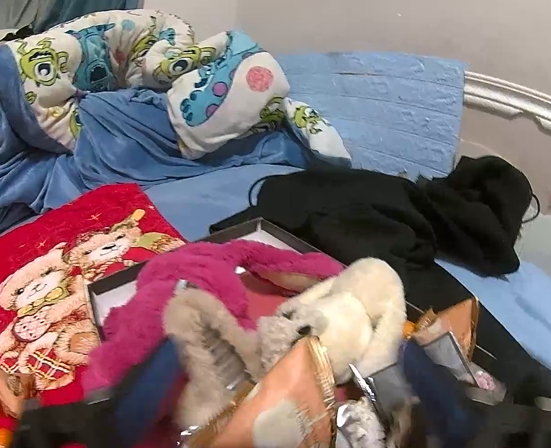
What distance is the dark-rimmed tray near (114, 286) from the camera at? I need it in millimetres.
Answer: 228mm, roughly.
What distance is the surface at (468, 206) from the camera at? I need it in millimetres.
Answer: 322mm, roughly.
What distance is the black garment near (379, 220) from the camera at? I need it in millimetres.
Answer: 283mm, roughly.
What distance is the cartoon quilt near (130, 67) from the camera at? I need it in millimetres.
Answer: 794mm, roughly.
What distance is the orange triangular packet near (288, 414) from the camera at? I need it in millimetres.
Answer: 80mm, roughly.
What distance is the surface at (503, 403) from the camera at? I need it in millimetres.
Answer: 47mm, roughly.
